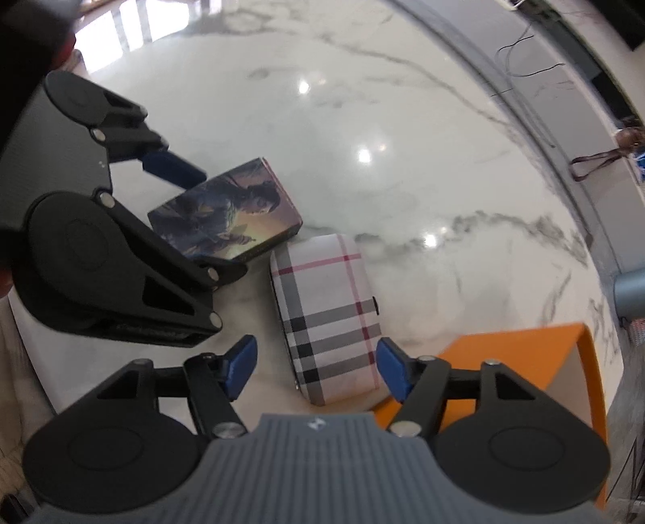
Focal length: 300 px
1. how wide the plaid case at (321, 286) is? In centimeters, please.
Approximately 6.1cm.
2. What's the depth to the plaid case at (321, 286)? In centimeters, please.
Approximately 18.5cm.
